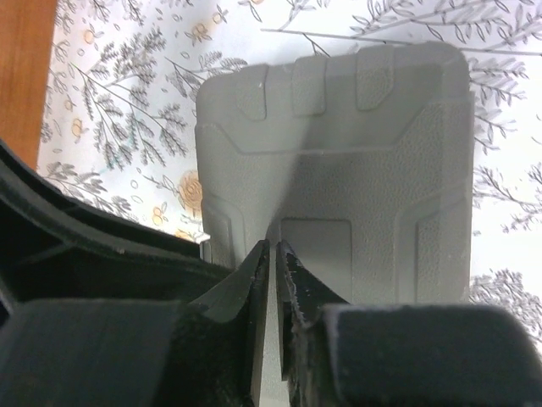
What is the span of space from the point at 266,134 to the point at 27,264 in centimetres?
9.6

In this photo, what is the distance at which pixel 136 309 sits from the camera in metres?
0.03

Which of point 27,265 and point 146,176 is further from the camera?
point 146,176

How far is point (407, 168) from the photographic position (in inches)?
4.91

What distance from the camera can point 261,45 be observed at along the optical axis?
188 millimetres

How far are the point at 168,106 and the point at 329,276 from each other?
0.15 m

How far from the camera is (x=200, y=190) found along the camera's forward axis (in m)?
0.22

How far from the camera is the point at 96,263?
0.11 meters

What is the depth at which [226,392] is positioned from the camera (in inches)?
2.23

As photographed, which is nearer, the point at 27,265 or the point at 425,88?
the point at 27,265

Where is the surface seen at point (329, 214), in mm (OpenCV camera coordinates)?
(23, 3, 139)

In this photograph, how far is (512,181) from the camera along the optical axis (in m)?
0.15

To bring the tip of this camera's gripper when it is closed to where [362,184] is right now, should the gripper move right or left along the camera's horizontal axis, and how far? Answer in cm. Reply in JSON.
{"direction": "right", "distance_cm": 3.6}

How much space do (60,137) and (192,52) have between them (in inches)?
5.57

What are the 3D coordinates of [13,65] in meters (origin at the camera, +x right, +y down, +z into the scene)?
(-0.187, -0.101, 0.235)

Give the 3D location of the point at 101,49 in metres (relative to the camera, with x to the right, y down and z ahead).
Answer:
(-0.123, -0.112, 0.234)

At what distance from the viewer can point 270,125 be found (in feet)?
0.47

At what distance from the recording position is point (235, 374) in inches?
2.34

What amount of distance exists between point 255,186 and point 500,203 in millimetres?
117

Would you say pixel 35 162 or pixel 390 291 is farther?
pixel 35 162

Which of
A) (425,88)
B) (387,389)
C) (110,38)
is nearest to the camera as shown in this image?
(387,389)

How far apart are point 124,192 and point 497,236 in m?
0.24

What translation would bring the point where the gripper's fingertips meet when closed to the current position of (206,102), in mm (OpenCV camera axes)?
(-31, -67, 4)

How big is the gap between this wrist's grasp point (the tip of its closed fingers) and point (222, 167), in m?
0.04

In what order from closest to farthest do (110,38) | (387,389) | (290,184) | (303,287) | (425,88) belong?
1. (387,389)
2. (303,287)
3. (425,88)
4. (290,184)
5. (110,38)

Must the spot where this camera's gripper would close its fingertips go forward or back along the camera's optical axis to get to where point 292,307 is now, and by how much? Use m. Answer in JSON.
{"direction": "back", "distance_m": 0.071}

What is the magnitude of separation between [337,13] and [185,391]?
18.6 cm
